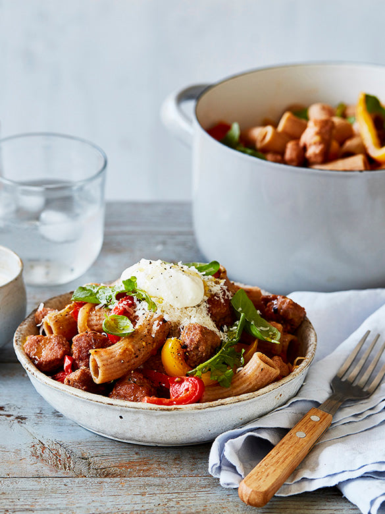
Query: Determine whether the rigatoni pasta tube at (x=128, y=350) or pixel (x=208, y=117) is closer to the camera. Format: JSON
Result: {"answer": "rigatoni pasta tube at (x=128, y=350)"}
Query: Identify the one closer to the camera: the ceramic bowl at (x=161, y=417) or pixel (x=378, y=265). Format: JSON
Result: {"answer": "ceramic bowl at (x=161, y=417)"}
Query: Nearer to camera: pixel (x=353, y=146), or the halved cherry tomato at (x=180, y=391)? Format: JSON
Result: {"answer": "halved cherry tomato at (x=180, y=391)"}
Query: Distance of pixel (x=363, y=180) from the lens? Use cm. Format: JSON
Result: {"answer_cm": 76}
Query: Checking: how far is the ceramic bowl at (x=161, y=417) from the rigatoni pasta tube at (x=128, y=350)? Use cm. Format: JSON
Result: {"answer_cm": 5}
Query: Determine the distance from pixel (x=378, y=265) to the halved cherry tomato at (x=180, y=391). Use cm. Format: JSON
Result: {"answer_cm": 26}
